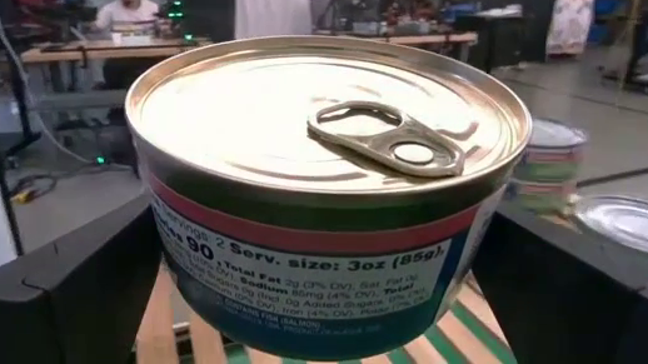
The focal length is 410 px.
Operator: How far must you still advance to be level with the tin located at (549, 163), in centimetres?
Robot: 21.5 cm
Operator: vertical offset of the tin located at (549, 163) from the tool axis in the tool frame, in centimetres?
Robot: 7.6 cm down
